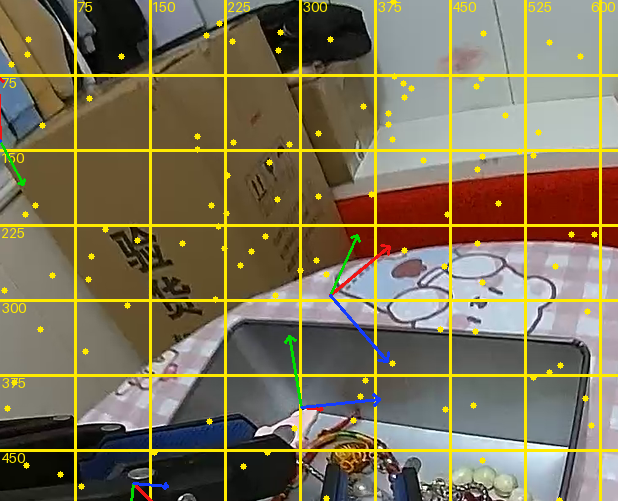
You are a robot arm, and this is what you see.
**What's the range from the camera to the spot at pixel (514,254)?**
28.3 cm

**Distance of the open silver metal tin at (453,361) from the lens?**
17.6 cm

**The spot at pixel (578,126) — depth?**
102.9 cm

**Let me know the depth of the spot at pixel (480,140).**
111.7 cm

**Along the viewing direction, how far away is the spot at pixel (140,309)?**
102.7 cm

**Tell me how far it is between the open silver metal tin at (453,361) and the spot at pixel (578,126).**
105.9 cm

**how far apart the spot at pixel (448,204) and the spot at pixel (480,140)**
18.8 cm

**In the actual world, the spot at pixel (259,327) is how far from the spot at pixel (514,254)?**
15.7 cm

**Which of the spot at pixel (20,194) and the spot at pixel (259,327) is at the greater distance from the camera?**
the spot at pixel (20,194)

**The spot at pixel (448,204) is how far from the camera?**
106.3 cm

